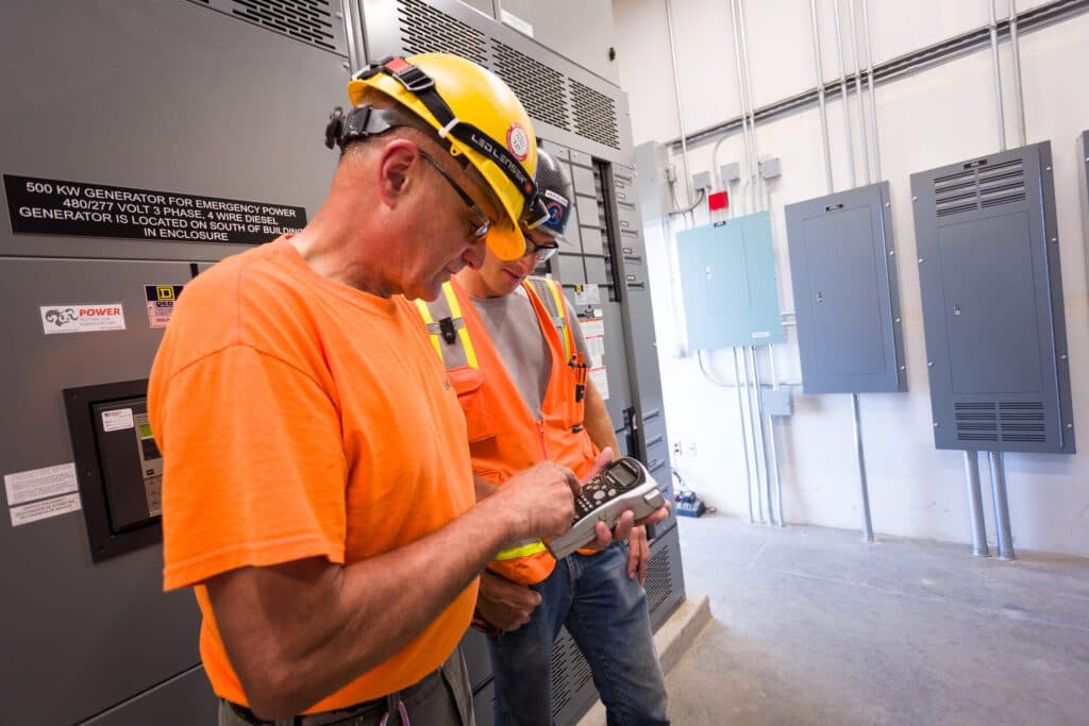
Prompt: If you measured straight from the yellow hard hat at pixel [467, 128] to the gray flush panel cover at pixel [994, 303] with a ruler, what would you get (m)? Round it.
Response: 2.8 metres

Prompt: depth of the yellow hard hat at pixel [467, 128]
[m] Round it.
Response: 0.8 metres

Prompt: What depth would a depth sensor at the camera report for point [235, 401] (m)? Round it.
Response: 0.6 metres

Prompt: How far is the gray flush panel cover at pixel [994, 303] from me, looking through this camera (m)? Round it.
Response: 2.8 metres

